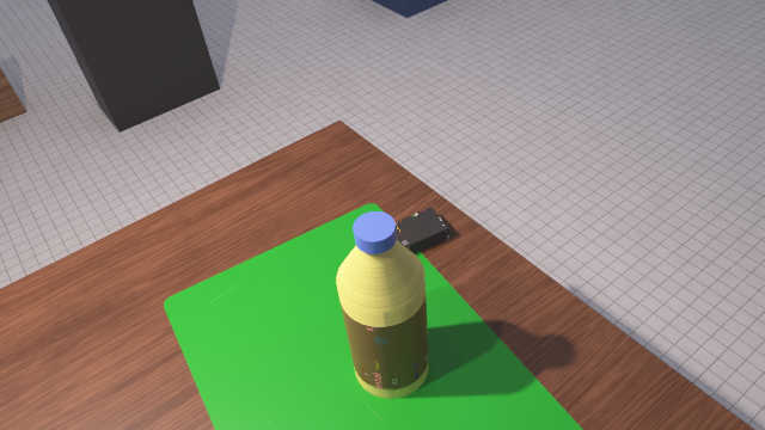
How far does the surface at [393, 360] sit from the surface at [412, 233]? 187 millimetres
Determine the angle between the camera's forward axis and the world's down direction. 46°
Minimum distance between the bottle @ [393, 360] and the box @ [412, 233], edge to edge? 94 millimetres
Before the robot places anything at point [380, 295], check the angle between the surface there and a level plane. 60°
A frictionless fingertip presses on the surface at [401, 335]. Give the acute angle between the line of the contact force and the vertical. 90°
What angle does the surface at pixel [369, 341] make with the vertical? 0°
